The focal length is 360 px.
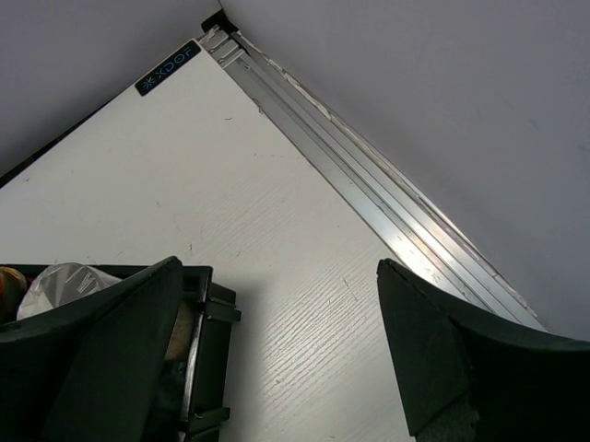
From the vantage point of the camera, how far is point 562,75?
0.167m

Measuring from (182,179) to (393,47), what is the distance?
0.290 meters

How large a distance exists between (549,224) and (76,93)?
60.9 cm

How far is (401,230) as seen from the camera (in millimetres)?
370

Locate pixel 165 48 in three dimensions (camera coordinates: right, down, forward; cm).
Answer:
(-19.7, -27.1, 54.3)

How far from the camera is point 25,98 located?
502 millimetres

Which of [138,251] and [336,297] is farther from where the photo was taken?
[138,251]

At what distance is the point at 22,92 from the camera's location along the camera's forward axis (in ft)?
1.624

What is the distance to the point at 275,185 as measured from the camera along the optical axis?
0.410m

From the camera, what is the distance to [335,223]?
0.375m

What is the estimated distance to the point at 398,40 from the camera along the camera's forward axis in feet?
0.834

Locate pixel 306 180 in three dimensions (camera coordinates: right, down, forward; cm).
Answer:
(1.2, -5.1, 40.1)

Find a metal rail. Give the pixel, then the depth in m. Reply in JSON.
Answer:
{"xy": [370, 183], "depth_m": 0.402}

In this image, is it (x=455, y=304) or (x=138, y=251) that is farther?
(x=138, y=251)

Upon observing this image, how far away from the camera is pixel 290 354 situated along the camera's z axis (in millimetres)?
341

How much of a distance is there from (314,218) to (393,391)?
0.179 m

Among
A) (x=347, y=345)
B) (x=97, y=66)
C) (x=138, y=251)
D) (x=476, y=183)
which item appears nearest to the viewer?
(x=476, y=183)

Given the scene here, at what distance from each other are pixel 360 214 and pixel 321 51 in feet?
0.573
